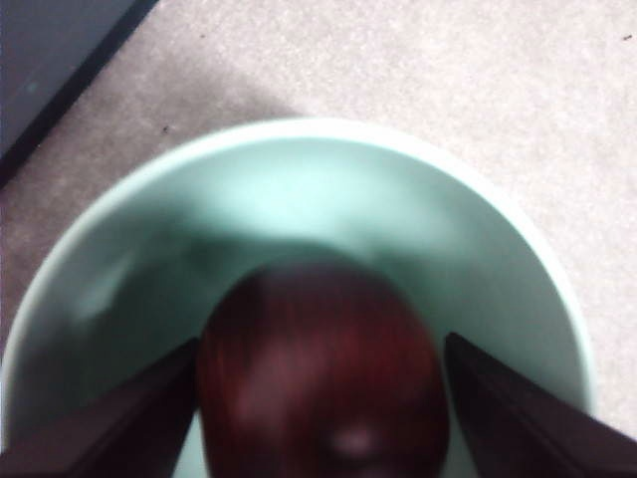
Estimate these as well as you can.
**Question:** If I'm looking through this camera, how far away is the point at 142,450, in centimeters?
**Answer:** 9.1 centimeters.

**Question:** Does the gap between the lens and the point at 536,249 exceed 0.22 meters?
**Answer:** No.

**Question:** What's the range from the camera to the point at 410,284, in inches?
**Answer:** About 5.9 inches.

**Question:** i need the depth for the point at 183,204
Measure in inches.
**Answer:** Maybe 4.6 inches.

